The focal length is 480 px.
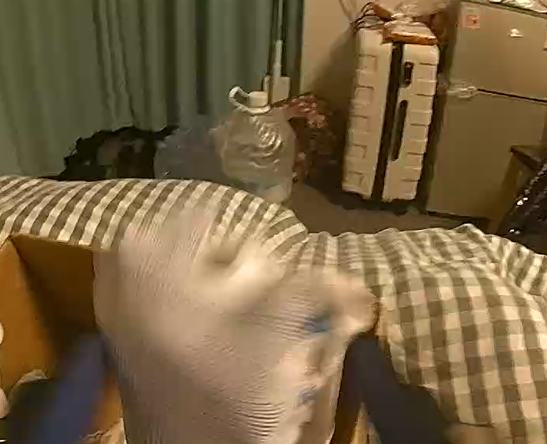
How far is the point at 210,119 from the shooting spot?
2108mm

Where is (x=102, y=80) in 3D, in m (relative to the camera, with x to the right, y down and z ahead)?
(-0.775, -0.652, 2.038)

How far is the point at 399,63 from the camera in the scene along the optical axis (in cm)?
144.5

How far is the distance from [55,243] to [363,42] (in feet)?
4.566

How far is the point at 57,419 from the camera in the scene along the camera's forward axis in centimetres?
8.5

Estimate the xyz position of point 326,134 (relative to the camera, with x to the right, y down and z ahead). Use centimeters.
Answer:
(19.9, -32.1, 176.2)

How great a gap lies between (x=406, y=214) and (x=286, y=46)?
85.3 centimetres

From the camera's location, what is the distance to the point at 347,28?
182.3cm

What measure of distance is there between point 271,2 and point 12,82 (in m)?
1.084

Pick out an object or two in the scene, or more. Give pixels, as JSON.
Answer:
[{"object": "white bag", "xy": [229, 378]}]

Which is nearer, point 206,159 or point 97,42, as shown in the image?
point 206,159

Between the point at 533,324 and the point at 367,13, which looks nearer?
the point at 533,324

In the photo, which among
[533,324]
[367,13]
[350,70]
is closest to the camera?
[533,324]

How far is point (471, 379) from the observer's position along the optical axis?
244mm

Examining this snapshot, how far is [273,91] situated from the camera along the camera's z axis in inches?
79.33

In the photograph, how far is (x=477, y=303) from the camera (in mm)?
268

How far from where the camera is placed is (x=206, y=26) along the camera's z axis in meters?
1.915

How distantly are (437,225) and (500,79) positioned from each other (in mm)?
569
